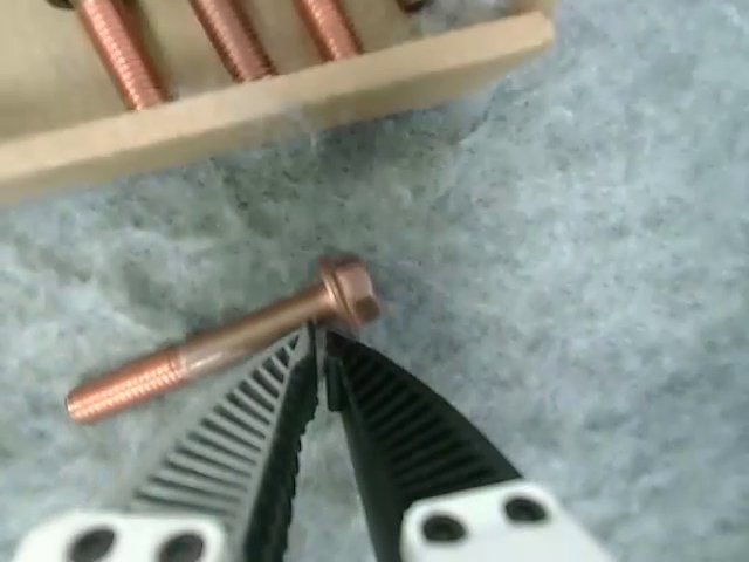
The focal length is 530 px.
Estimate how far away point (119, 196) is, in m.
0.120
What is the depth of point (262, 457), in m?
0.088
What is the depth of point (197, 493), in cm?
8.1
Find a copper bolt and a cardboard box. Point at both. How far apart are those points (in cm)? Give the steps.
Copper bolt: pixel (224, 347), depth ≈ 12.0 cm
Cardboard box: pixel (294, 104), depth ≈ 9.1 cm
Gap across the image ≈ 5.0 cm
Depth gap = 12.0 - 9.1 = 2.9 cm
Straight-line distance = sqrt(gap across the image^2 + depth gap^2) = sqrt(5.0^2 + 2.9^2) = 5.8 cm
